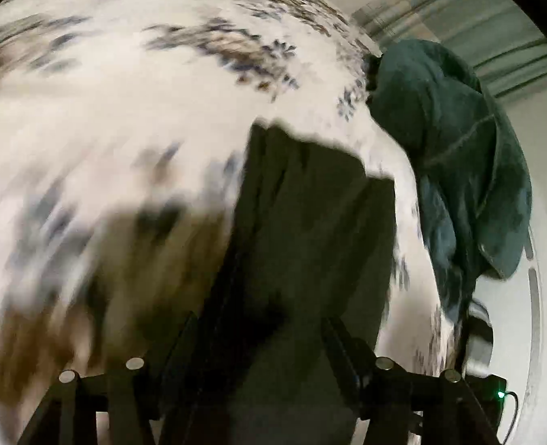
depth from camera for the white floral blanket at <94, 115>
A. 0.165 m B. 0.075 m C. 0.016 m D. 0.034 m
A.
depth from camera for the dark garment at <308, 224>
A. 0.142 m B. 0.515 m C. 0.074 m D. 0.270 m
D.
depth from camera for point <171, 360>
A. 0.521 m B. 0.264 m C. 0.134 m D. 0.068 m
D.
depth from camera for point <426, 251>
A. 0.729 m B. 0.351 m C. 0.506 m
C.
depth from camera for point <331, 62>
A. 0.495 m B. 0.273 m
A.
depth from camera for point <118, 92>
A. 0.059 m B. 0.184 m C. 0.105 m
B.
